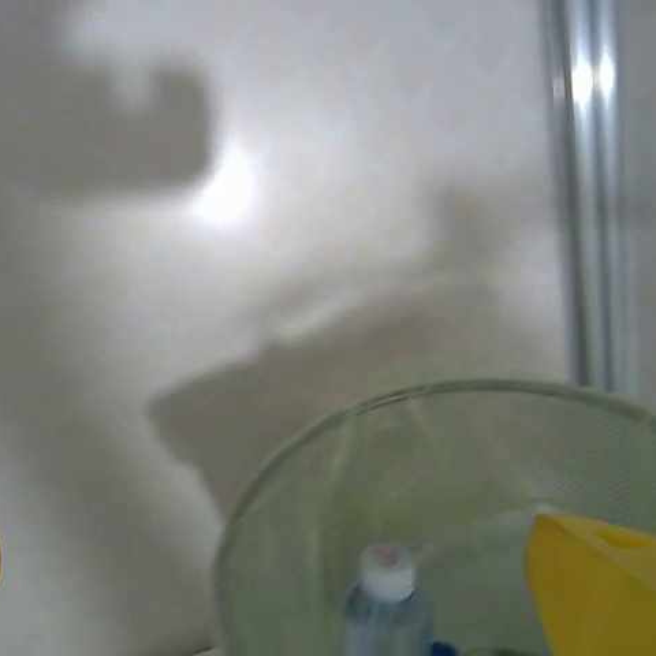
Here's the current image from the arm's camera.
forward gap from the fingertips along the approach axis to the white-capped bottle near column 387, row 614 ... 17 centimeters
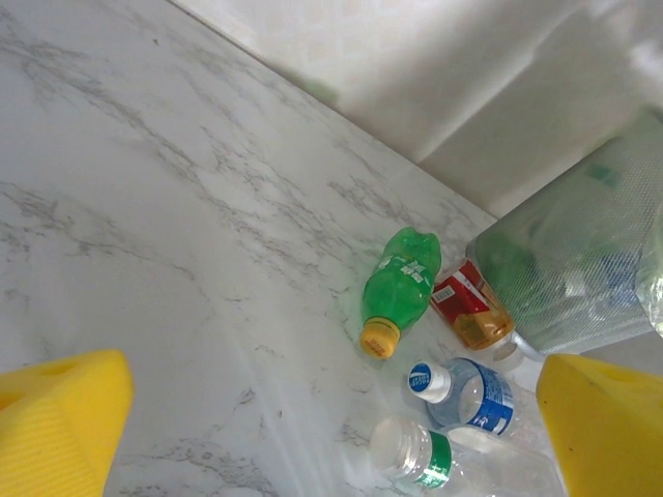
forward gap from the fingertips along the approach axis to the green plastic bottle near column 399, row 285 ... 23 centimeters
